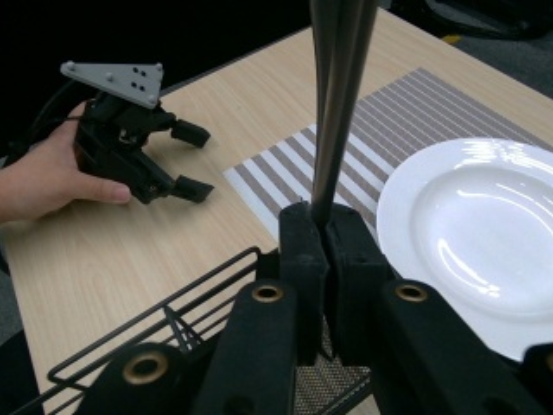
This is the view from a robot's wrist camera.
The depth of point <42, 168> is 0.345 m.
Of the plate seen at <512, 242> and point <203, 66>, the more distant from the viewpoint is point <203, 66>.
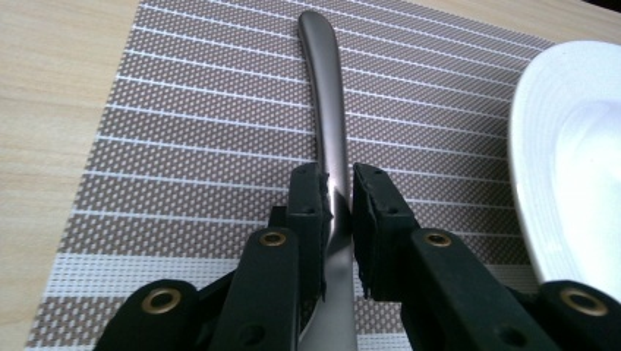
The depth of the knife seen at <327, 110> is 0.118 m.
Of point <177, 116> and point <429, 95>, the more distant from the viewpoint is point <429, 95>.
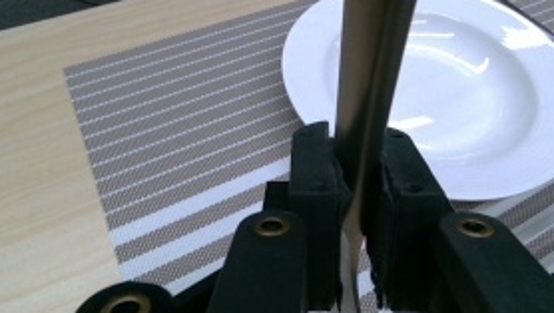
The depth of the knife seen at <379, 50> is 0.068 m.
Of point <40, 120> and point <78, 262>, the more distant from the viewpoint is point <40, 120>.
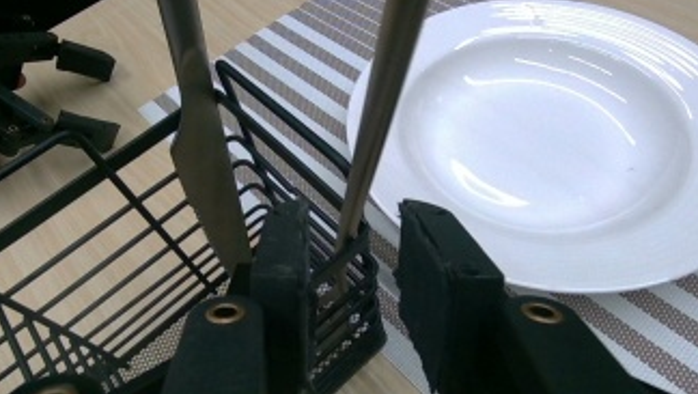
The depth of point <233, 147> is 0.319 m.
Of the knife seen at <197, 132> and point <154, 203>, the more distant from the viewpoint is point <154, 203>.
